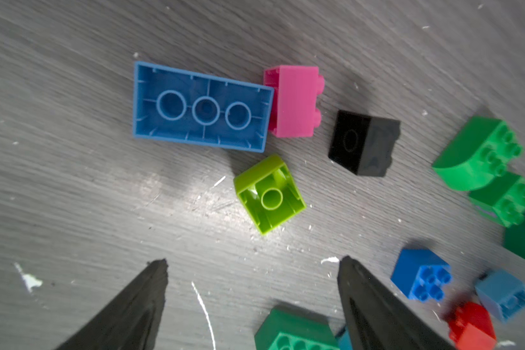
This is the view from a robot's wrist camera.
**Question:** If the gripper is at the image centre, which way, right or left, must it move in the image to reach the small blue brick at (421,275)?
**Answer:** Right

**Question:** If motion from the green brick at (267,191)'s position to the small blue brick at (421,275)'s position continued one more equal step, would it end up to the right or left of the small blue brick at (421,275)?
**Answer:** Right

**Question:** Which is nearer to bumping into the top border of the picture: the pink brick at (297,83) or the small blue brick at (421,275)?
**Answer:** The pink brick

**Question:** If the image is covered over from the bottom upward, is the small blue brick at (421,275) hidden before the green brick at (267,191)?
**Answer:** Yes

